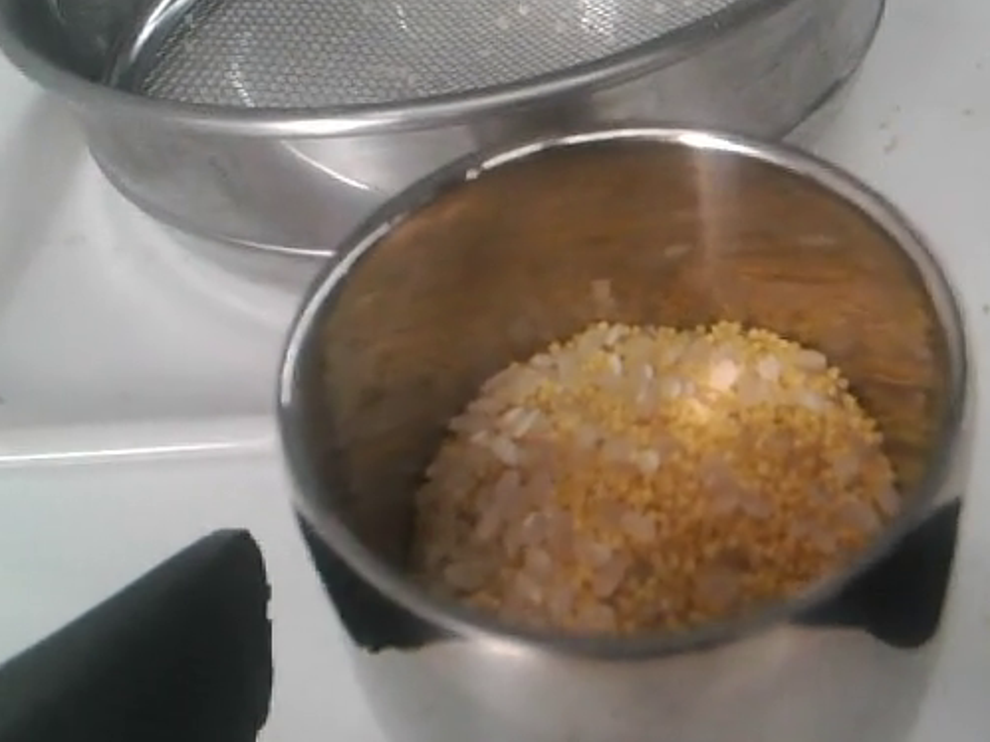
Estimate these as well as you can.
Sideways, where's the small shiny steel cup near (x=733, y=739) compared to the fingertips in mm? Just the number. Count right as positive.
7
